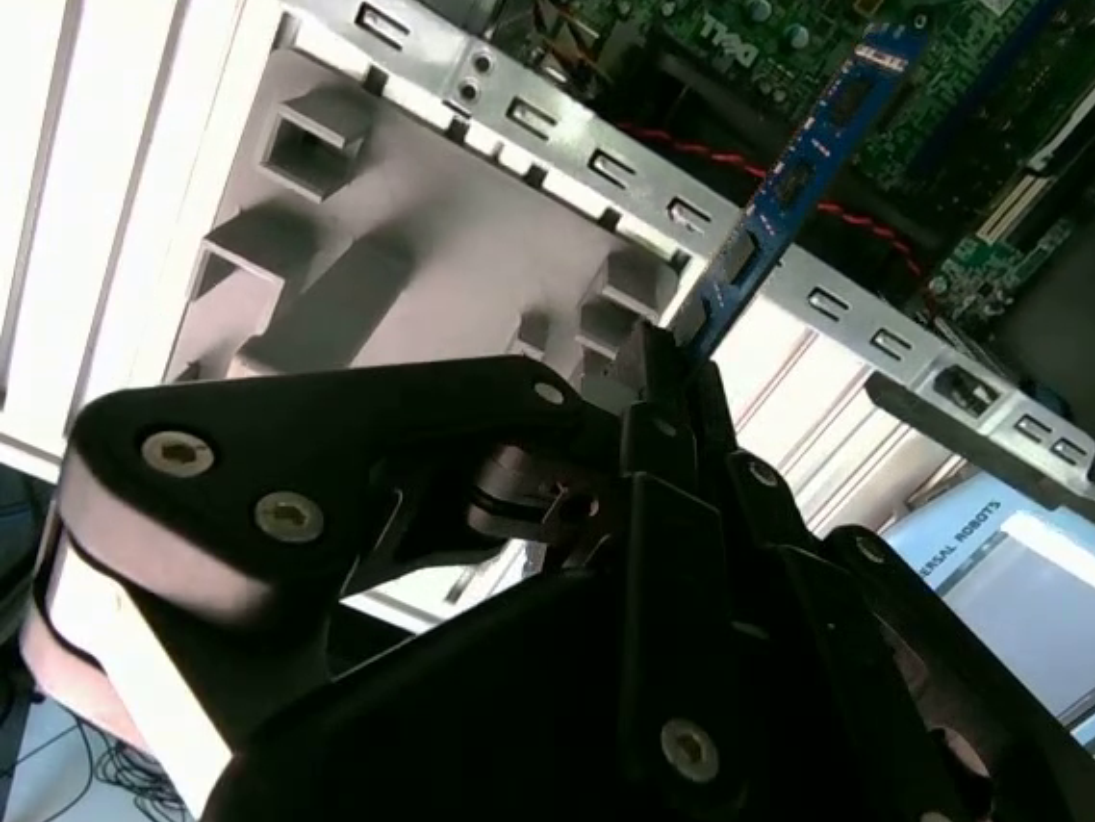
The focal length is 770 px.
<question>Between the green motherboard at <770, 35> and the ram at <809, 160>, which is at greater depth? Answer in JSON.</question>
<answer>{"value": "green motherboard"}</answer>
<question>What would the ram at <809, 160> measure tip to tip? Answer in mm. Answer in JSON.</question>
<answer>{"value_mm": 69}</answer>
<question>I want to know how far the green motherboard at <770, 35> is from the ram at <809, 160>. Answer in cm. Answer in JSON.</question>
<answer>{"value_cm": 19.6}</answer>
